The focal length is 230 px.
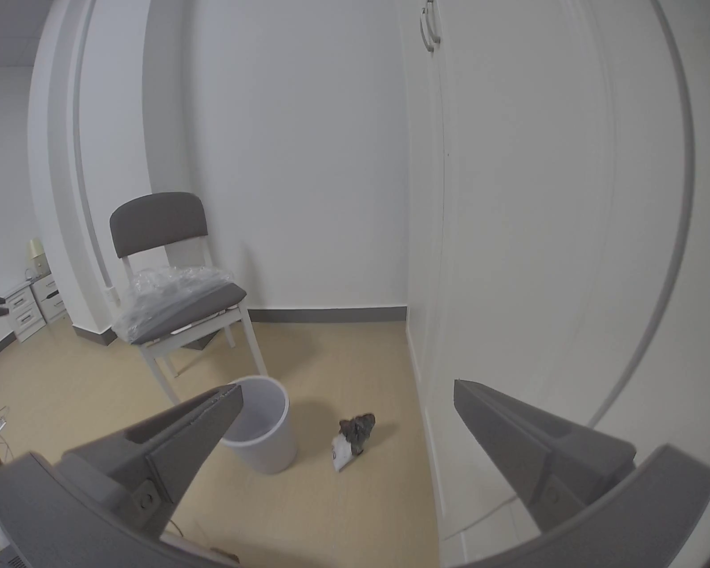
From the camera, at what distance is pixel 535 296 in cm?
18.3

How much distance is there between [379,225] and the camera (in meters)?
1.043

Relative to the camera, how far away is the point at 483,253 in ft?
0.937

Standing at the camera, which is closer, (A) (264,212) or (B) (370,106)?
(B) (370,106)

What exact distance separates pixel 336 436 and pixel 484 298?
0.606m

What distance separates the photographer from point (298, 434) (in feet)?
2.255

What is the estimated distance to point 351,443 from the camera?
0.573 m

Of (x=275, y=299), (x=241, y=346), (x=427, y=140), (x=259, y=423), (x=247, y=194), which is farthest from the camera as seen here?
(x=275, y=299)

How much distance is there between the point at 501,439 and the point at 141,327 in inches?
29.30

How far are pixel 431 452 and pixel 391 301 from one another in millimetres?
775

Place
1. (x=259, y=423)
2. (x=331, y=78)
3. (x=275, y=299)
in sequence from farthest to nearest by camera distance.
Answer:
(x=275, y=299)
(x=331, y=78)
(x=259, y=423)

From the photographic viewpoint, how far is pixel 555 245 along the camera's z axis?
0.152m

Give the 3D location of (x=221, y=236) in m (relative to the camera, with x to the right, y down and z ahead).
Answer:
(-0.706, -0.248, 1.091)

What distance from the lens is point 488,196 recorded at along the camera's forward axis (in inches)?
10.01

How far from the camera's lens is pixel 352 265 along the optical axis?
1.136 meters

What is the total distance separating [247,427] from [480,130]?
0.939 m

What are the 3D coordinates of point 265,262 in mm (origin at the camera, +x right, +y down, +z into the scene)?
(-463, -108, 1148)

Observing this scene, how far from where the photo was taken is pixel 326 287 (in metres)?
1.194

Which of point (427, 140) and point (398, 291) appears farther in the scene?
point (398, 291)

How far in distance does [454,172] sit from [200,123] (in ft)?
3.940

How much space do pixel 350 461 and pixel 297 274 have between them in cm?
86.7

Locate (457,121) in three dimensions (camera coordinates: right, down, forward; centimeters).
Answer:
(16.7, -25.6, 30.1)

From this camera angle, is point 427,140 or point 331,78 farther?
point 331,78
